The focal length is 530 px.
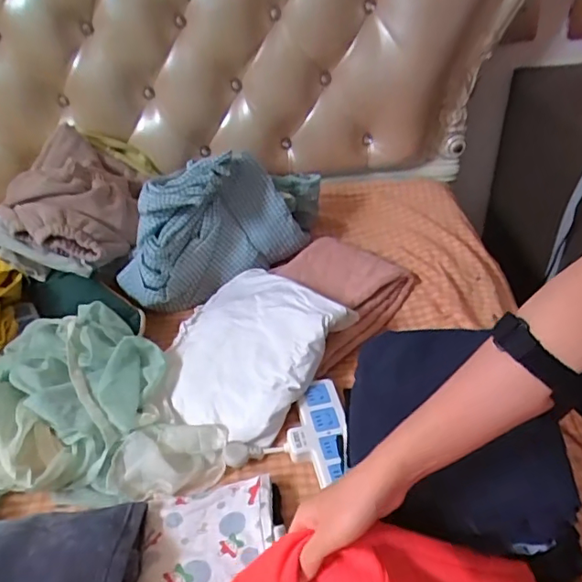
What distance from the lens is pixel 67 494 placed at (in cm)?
66.9

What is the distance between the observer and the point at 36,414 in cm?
69.6

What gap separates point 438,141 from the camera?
4.052 feet

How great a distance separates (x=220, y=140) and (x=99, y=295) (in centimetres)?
48.4

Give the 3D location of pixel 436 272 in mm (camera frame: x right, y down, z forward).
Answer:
(262, -34, 960)

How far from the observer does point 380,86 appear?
1.158m

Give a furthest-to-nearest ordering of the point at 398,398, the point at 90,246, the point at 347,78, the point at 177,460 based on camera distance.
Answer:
the point at 347,78, the point at 90,246, the point at 177,460, the point at 398,398

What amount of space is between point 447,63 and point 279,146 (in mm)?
399

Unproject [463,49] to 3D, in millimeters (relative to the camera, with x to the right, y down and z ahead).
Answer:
(366, -512, 1129)

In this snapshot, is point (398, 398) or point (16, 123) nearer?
point (398, 398)

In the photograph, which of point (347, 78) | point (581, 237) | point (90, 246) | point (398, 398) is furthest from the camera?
point (347, 78)

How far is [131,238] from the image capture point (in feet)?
3.251

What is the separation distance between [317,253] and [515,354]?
62.8cm

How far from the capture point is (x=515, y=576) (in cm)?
49.2

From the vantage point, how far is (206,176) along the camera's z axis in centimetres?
84.7

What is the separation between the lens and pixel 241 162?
3.056ft

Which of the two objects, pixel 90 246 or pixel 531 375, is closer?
pixel 531 375

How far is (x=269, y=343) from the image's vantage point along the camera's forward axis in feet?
2.545

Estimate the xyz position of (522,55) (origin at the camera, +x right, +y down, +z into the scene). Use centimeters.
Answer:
(53.6, -54.5, 122.9)

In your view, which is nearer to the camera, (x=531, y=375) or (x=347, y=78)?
(x=531, y=375)

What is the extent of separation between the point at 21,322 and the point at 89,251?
168mm

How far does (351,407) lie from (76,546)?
32.2 centimetres

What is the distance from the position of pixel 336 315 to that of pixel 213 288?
0.284 metres
